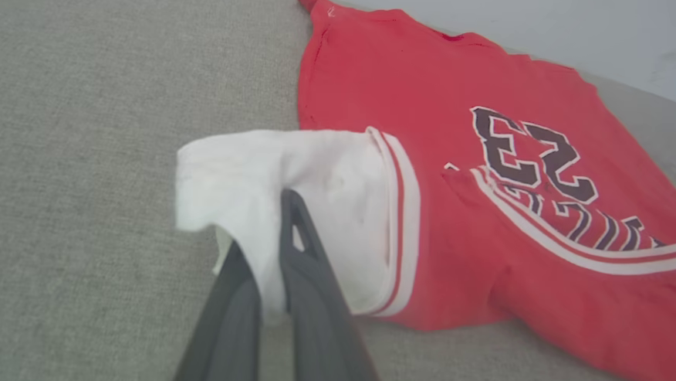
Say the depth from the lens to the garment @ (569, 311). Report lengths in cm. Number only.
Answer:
20.8
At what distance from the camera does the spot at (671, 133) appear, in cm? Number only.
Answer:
45.6
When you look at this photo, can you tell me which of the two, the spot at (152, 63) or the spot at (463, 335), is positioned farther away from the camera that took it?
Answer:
spot at (152, 63)
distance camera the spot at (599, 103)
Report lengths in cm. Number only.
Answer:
42.0
